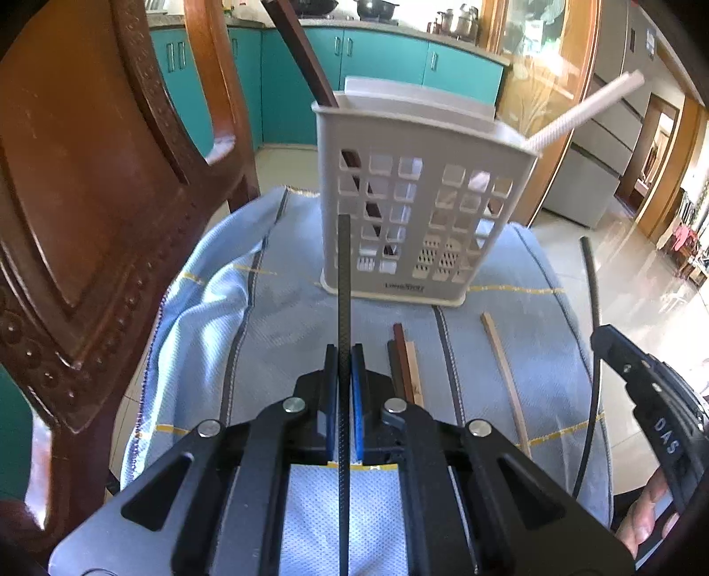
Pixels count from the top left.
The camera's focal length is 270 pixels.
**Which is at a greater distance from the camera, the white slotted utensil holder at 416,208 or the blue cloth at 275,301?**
blue cloth

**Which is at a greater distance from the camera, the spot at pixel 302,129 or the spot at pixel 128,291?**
spot at pixel 302,129

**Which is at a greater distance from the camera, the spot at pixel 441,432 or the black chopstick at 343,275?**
black chopstick at 343,275

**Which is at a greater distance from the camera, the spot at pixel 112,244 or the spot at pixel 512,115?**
spot at pixel 512,115

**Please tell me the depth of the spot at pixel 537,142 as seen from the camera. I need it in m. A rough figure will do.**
0.12

